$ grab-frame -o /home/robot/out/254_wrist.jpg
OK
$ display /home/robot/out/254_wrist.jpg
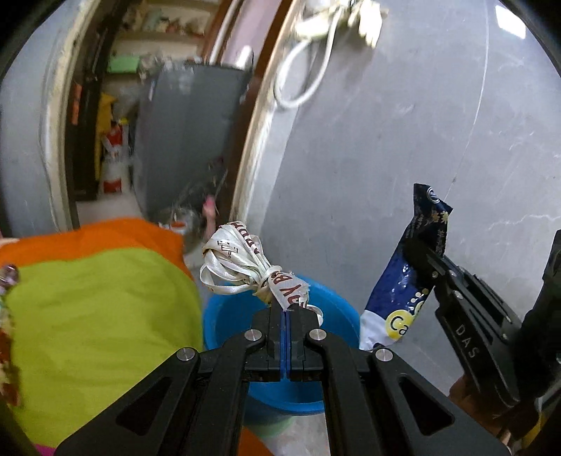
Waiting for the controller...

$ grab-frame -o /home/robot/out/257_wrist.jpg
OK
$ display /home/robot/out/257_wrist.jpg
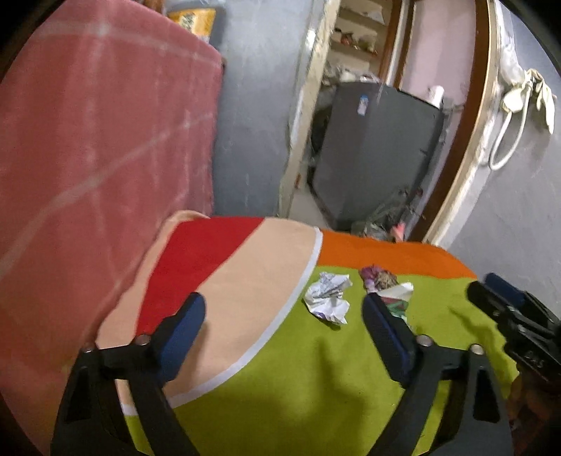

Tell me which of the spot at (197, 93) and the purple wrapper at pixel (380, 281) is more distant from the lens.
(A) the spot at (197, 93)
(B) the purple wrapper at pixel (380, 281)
A

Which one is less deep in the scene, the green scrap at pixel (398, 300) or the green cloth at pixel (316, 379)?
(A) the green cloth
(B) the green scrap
A

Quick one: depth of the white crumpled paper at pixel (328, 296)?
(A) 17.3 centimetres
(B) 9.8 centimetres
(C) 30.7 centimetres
A

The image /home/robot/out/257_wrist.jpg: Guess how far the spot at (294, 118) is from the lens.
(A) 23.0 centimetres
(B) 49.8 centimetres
B

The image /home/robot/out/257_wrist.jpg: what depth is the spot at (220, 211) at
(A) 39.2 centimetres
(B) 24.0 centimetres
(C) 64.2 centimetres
C

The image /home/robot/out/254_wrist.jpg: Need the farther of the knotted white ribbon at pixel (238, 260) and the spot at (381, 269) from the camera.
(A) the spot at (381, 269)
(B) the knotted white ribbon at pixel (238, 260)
A

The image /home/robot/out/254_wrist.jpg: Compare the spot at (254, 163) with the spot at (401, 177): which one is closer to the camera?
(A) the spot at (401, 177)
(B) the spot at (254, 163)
A

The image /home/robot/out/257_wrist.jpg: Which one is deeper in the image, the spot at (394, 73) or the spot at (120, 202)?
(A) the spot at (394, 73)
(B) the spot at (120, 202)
A

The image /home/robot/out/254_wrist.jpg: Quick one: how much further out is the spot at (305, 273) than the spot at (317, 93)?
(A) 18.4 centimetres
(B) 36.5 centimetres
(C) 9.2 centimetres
A

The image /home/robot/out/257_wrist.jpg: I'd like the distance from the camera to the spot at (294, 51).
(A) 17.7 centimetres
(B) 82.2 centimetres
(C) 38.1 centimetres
C

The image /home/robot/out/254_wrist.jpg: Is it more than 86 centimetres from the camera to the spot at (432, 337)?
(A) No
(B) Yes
A

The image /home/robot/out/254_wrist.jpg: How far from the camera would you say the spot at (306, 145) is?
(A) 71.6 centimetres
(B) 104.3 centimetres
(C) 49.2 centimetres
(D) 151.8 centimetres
A

